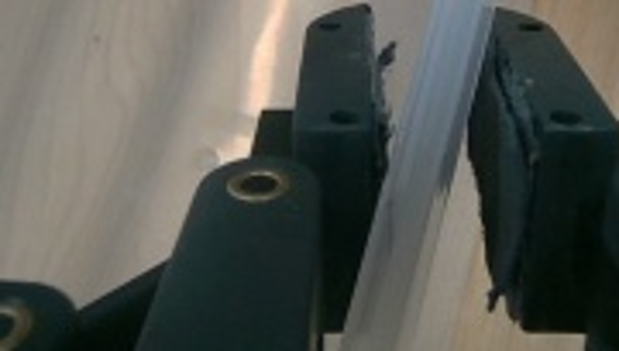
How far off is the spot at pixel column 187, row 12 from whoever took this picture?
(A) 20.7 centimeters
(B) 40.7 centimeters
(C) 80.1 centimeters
(A) 20.7 centimeters
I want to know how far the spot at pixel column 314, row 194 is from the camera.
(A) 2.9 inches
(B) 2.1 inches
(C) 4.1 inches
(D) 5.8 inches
(A) 2.9 inches
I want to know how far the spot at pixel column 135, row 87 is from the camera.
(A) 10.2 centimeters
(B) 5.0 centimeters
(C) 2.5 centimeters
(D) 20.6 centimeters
(D) 20.6 centimeters
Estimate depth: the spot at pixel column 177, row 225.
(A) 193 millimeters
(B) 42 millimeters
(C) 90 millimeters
(A) 193 millimeters
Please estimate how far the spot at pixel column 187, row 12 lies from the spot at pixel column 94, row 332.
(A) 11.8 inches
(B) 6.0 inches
(B) 6.0 inches
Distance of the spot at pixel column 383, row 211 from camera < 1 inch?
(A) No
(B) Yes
(A) No
